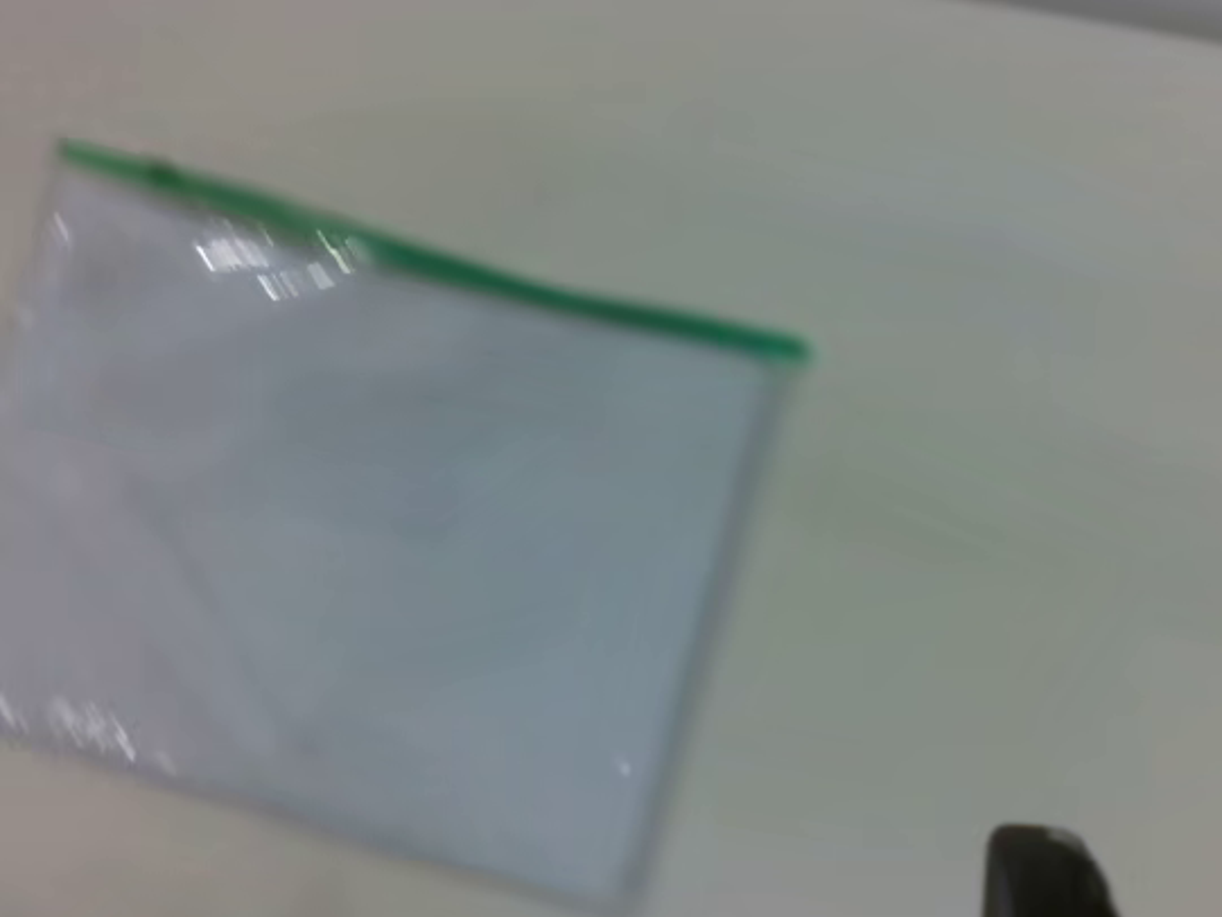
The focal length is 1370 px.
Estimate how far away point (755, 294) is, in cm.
57.6
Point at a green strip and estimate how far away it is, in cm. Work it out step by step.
Pixel: (204, 190)
Endpoints: (59, 153), (803, 362)
Size in the image = √((803 − 59)² + (362 − 153)²) = 773 px
True size ≈ 33.8 cm
Depth = focal length × true size ÷ size in the image = 1370 × 33.8 ÷ 773 = 59.9 cm
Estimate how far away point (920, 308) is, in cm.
56.8
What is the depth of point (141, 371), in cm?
57.0
